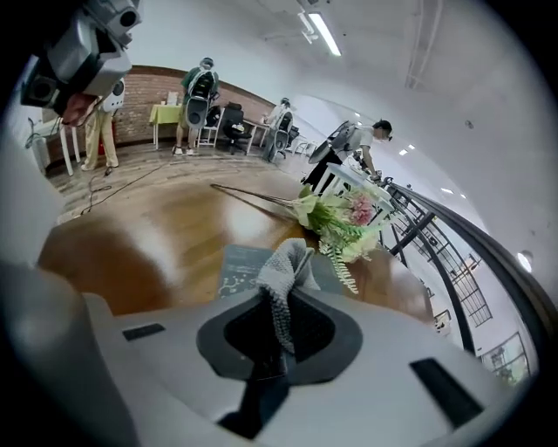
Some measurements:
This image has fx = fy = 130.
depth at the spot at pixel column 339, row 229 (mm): 208
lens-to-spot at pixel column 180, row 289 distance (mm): 92
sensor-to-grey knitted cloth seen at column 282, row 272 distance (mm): 101
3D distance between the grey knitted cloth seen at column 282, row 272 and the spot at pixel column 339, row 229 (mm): 146
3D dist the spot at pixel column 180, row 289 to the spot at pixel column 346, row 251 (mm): 220
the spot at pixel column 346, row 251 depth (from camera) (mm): 197
